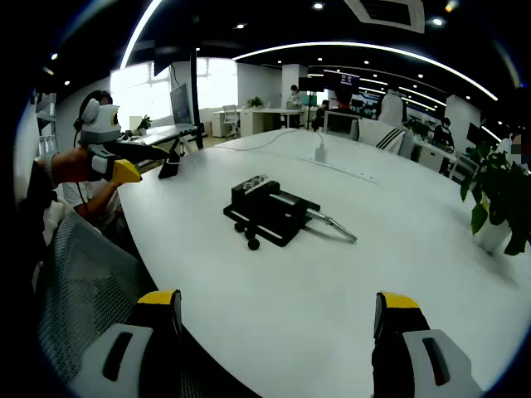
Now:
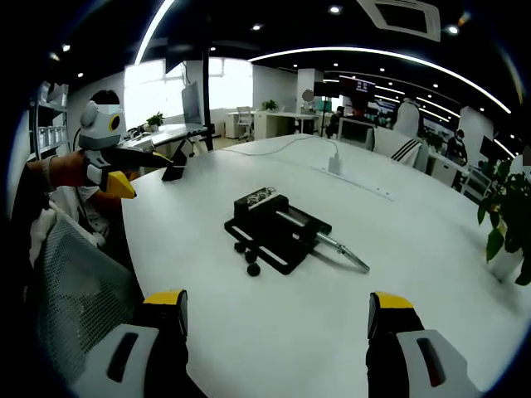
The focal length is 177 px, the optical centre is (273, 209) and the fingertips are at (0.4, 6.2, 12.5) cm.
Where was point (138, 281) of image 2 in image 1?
[146, 265]
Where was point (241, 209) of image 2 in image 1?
[238, 195]
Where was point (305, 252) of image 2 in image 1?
[298, 228]
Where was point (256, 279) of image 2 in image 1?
[256, 252]
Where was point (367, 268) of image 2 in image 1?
[355, 238]
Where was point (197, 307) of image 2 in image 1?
[198, 288]
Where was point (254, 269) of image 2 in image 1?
[253, 244]
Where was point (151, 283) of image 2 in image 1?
[157, 267]
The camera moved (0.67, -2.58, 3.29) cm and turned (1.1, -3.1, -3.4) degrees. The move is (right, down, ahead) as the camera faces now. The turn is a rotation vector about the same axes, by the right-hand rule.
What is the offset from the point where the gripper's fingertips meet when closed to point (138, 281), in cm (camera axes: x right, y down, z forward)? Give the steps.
Same point in image 1: (146, 265)
Lens distortion: too large to triangulate
Depth ≈ 19.7 cm
Right of the camera ≈ -20.9 cm
Down from the camera ≈ 11.1 cm
From the fingertips = (right, down, depth) − fingertips = (-20.9, 11.1, 19.7) − (0.4, 6.2, 12.5) = (-21.3, 4.9, 7.2) cm
Would closing now pinch that exact spot? no
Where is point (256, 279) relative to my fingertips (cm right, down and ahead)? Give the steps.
Same point in image 1: (256, 252)
Lens distortion: too large to triangulate
Depth ≈ 22.6 cm
Right of the camera ≈ -2.3 cm
Down from the camera ≈ 9.5 cm
From the fingertips = (right, down, depth) − fingertips = (-2.3, 9.5, 22.6) − (0.4, 6.2, 12.5) = (-2.7, 3.3, 10.1) cm
Would closing now pinch that exact spot? no
